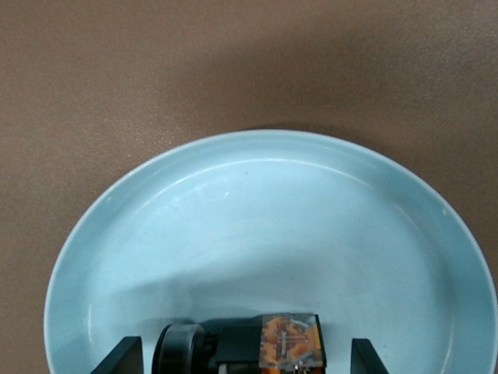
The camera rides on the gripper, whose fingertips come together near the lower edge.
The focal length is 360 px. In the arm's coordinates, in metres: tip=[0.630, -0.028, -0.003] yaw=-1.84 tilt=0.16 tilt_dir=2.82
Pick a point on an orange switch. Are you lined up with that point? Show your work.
Orange switch: pixel (266, 371)
Spot straight below the gripper: (246, 357)
Gap right in the image ≈ 0.010 m
Gap up in the image ≈ 0.015 m, ignoring height (the point only appears below the landing spot because of the viewpoint)
Image right, in the arm's axes = (cos(yaw), sin(yaw)) = (cos(-1.84), sin(-1.84)) = (-0.266, -0.964)
Image up, in the arm's axes = (-sin(yaw), cos(yaw)) = (0.964, -0.266)
Move = gap right * image right + gap up * image up = 0.010 * (-0.266, -0.964) + 0.015 * (0.964, -0.266) = (0.012, -0.014) m
Goal = tip + move = (0.630, -0.028) + (0.012, -0.014) = (0.642, -0.042) m
Length of the move = sqrt(0.012^2 + (-0.014)^2) = 0.018 m
Lined up (within 0.02 m)? 0.018 < 0.02, so yes
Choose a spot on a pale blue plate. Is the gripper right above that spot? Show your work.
Pale blue plate: pixel (275, 210)
Spot straight below the gripper: (246, 357)
Gap right in the image ≈ 0.015 m
Gap up in the image ≈ 0.070 m
Image right, in the arm's axes = (cos(yaw), sin(yaw)) = (cos(-1.84), sin(-1.84)) = (-0.266, -0.964)
Image up, in the arm's axes = (-sin(yaw), cos(yaw)) = (0.964, -0.266)
Move = gap right * image right + gap up * image up = 0.015 * (-0.266, -0.964) + 0.070 * (0.964, -0.266) = (0.063, -0.033) m
Goal = tip + move = (0.630, -0.028) + (0.063, -0.033) = (0.693, -0.061) m
Length of the move = sqrt(0.063^2 + (-0.033)^2) = 0.071 m
Lined up (within 0.02 m)? 0.071 >= 0.02, so no
